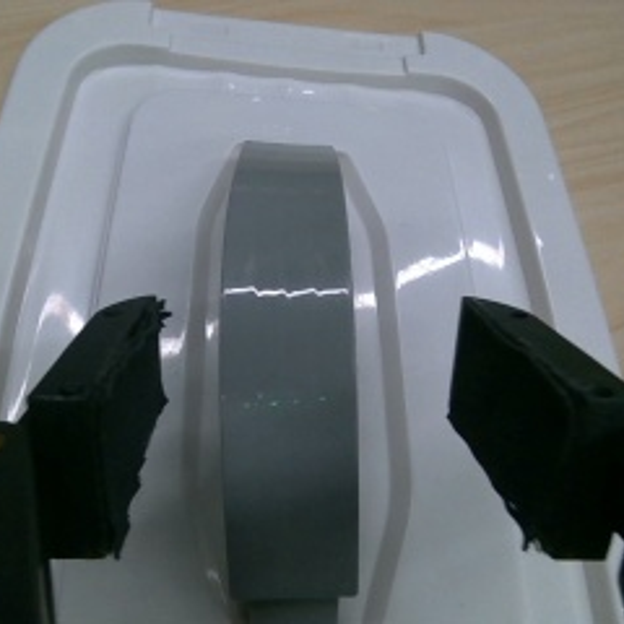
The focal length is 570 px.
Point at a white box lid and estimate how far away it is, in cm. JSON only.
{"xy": [102, 235], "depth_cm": 15.4}
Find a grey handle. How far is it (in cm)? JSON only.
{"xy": [284, 378], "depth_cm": 9.6}
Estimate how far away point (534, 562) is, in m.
0.129
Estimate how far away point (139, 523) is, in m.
0.121
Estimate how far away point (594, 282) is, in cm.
16.1
